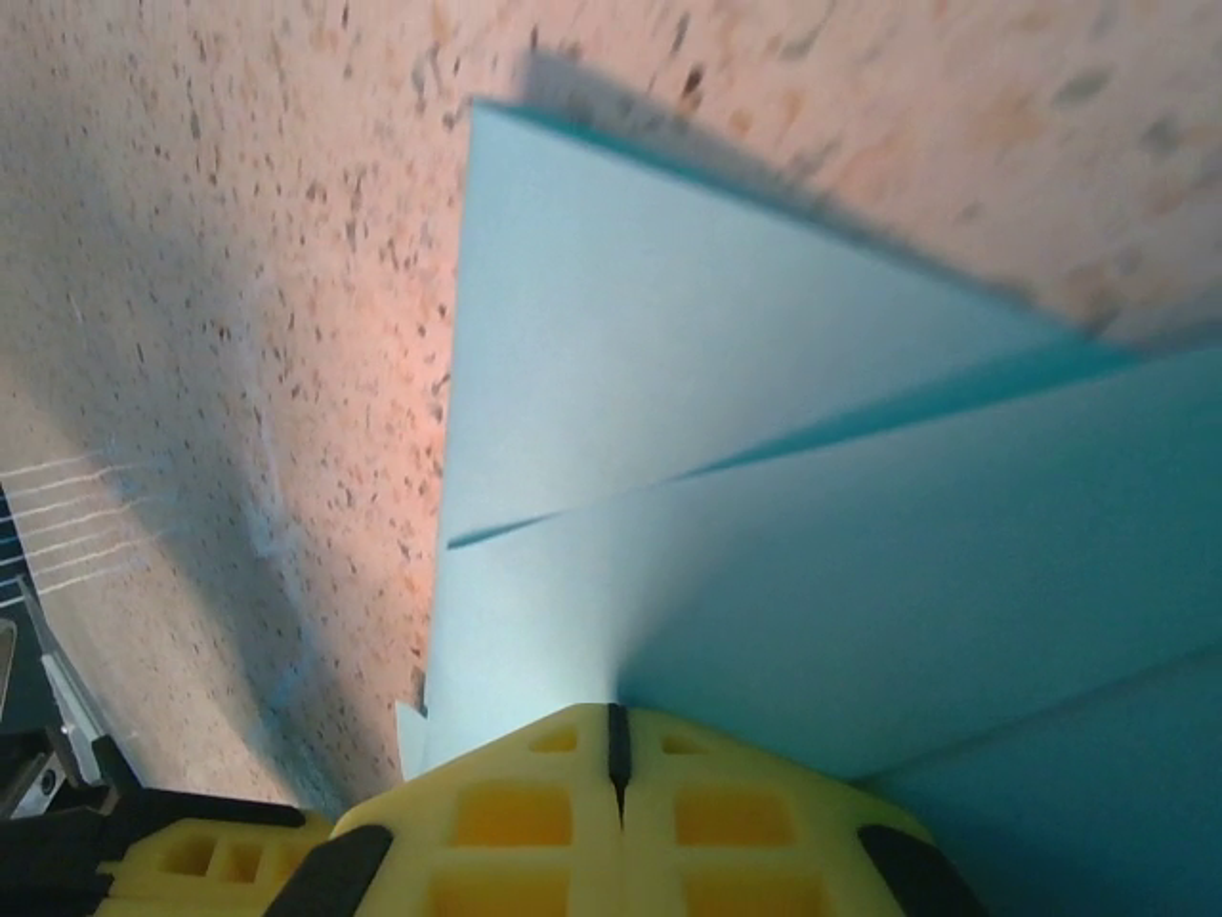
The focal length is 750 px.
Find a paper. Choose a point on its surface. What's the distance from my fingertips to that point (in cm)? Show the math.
Where the fingertips would meet: at (624, 744), depth ≈ 9.3 cm
Paper: at (863, 602), depth ≈ 6.5 cm
Ahead = object depth - fingertip depth = 6.5 - 9.3 = -2.8 cm
Right of the fingertips ≈ 2.0 cm
Down from the fingertips ≈ -2.3 cm
Straight-line distance = √(ahead² + right² + down²) = √((-2.8)² + 2.0² + (-2.3)²) = 4.1 cm
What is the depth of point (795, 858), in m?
0.06
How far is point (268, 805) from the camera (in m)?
0.17
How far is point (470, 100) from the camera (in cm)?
8.3
